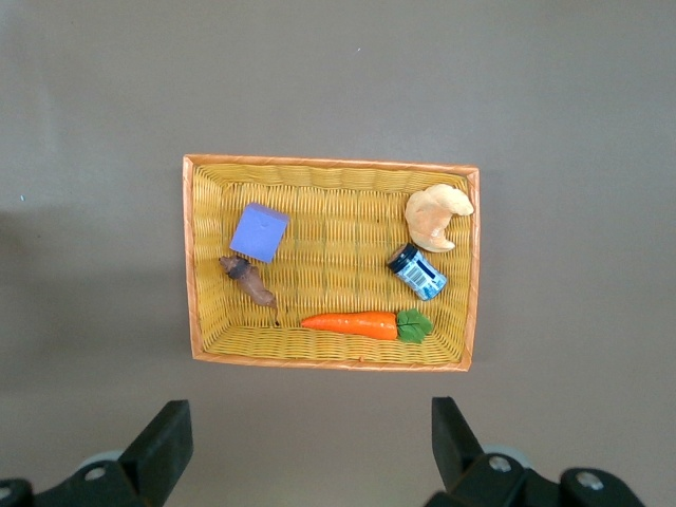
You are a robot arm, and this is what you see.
Input: Checking: how far is the yellow basket at (329,165) from my camera right now? No need to be exact. Say it as you would aloud.
Output: Fifty-three centimetres.
Input: Checking: how far is the spot at (529,221) from my camera right now? No need to be exact. Say it as you would aloud.
Output: Sixty centimetres.
Input: Checking: how far is the spot at (436,86) from my camera right now? No need to be exact. Say it as you would aloud.
Output: Fifty-eight centimetres.
Input: Checking: how far is the spot at (622,164) from my camera right now? No need to be exact. Say it as you would aloud.
Output: Fifty-nine centimetres.
Input: Checking: how far is the spot at (531,41) from my camera right now? No need to be exact. Say it as you would aloud.
Output: Fifty-seven centimetres.
Input: Checking: how far is the spot at (116,249) from my camera right now? No need to be exact. Say it as you would aloud.
Output: Sixty-one centimetres.
